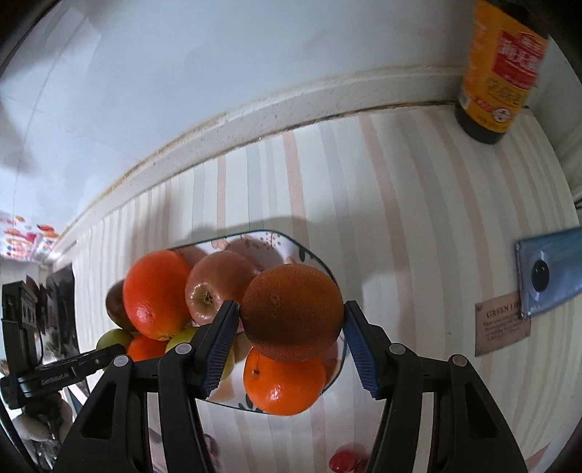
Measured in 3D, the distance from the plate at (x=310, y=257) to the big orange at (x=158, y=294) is 12.5 centimetres.
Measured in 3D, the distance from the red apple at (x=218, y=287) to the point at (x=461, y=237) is 19.4 centimetres.
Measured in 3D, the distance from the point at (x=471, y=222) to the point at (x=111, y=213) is 53.5 centimetres.
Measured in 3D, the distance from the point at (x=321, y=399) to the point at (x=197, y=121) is 30.3 centimetres.
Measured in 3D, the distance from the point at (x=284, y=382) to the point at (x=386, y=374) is 7.8 centimetres.
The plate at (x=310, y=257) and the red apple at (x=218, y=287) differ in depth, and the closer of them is the red apple.
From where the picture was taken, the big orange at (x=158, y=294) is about 15.8 centimetres away.
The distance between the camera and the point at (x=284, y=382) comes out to 11.9 centimetres.
